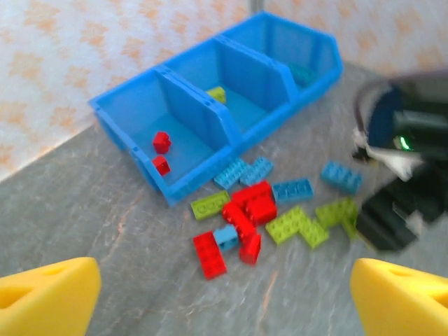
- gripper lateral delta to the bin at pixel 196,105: left by 5.0 cm
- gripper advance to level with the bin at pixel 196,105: 41.6 cm
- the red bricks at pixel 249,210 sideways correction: right by 3.8 cm
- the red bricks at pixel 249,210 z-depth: 42.5 cm
